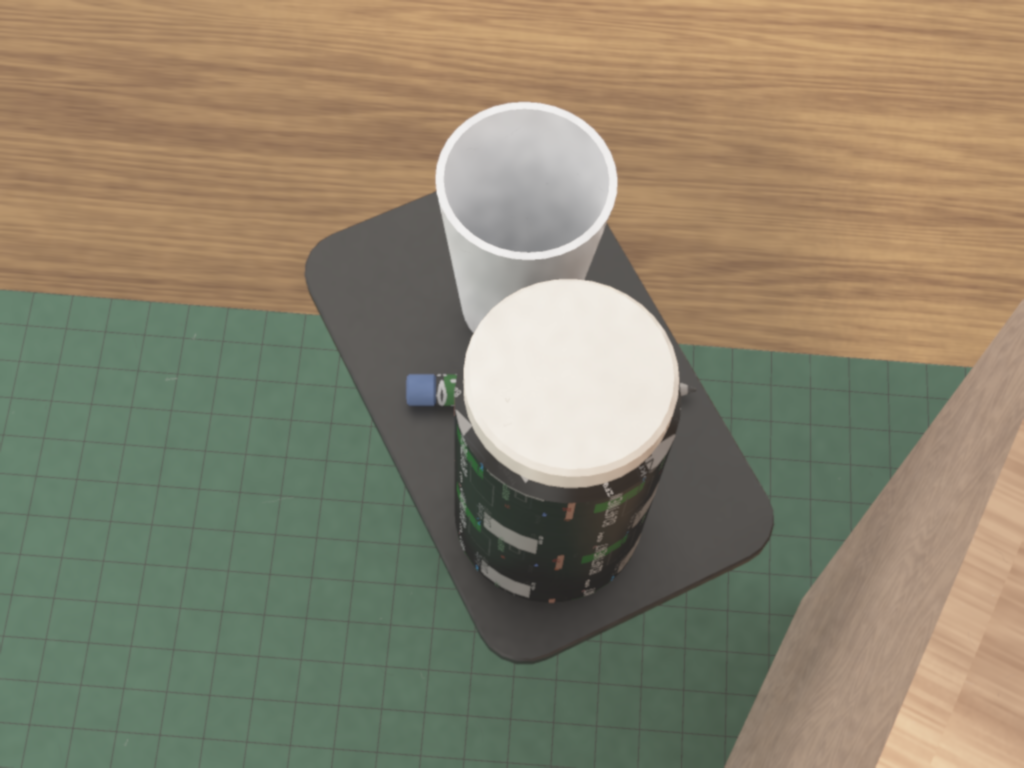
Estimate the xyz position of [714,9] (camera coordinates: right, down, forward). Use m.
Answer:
(0.228, -0.423, 1.795)

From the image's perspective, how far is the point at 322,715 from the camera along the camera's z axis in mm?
817

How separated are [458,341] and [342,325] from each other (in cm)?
5.3

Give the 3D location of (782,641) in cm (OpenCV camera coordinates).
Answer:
(14.3, 13.6, 84.1)

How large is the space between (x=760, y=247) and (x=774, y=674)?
0.945 m

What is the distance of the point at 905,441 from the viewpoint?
34.98 inches

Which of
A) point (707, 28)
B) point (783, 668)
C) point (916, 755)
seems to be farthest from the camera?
point (707, 28)

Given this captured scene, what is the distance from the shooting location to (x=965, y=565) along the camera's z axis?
0.379m

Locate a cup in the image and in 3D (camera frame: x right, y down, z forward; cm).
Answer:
[522,201], at (0.5, -8.0, 69.8)

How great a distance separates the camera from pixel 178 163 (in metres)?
1.692

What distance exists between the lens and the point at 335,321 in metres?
0.724

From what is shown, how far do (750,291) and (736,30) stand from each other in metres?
0.327

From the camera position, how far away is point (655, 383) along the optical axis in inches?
21.62

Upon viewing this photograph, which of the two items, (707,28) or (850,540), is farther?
(707,28)

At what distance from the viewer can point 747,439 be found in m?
0.886

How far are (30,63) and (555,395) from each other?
1.354 meters

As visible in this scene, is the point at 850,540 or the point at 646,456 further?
the point at 850,540

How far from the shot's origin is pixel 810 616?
29.18 inches
